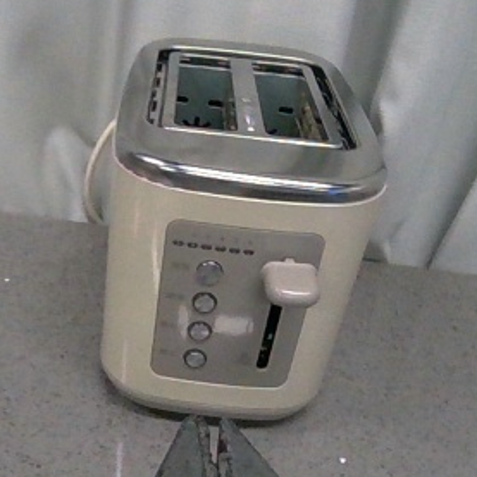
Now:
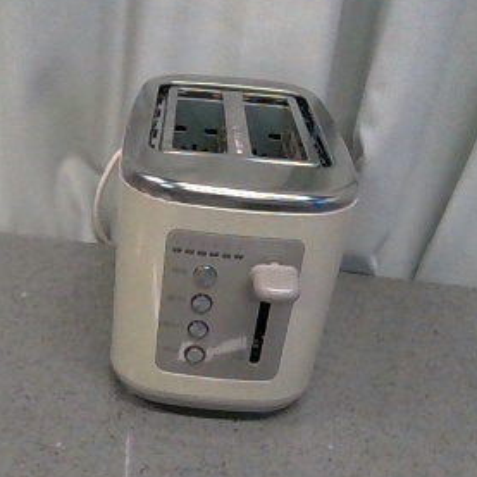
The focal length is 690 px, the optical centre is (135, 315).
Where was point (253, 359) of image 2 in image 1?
[261, 364]
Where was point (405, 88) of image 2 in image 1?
[432, 59]
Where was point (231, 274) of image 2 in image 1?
[239, 271]
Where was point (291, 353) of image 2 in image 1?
[303, 358]
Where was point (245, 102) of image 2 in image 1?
[255, 71]
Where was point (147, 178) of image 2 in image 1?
[144, 159]
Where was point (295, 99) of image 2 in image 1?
[310, 68]
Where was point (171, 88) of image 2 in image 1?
[172, 54]
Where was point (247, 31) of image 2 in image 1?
out of view
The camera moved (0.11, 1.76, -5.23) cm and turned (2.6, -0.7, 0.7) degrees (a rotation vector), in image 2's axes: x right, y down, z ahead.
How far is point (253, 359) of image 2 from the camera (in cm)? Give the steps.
Match in image 1: (261, 364)
Lens distortion: small
With the camera's turn undone = (261, 364) rotated by (-2.6, 0.7, -0.7) degrees = (271, 394)
Disparity in y = 394 - 359 = 35 px
Pixels from centre = 394 - 315 = 79 px
Depth = (focal length * move down - pixels from centre * move ahead) / disparity = (690 * 1.76 - 79 * (-5.23)) / 35 = (1214.4 - (-413.17)) / 35 = 1627.57 / 35 = 46.5 cm
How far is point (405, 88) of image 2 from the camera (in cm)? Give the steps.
Match in image 1: (432, 59)
Lens distortion: small
With the camera's turn undone = (432, 59) rotated by (-2.6, 0.7, -0.7) degrees = (434, 89)
Disparity in x = 434 - 405 = 29 px
Pixels from centre = 434 - 135 = 299 px
Depth = (focal length * move right - pixels from centre * move ahead) / disparity = (690 * 0.11 - 299 * (-5.23)) / 29 = (75.9 - (-1563.77)) / 29 = 1639.67 / 29 = 56.5 cm
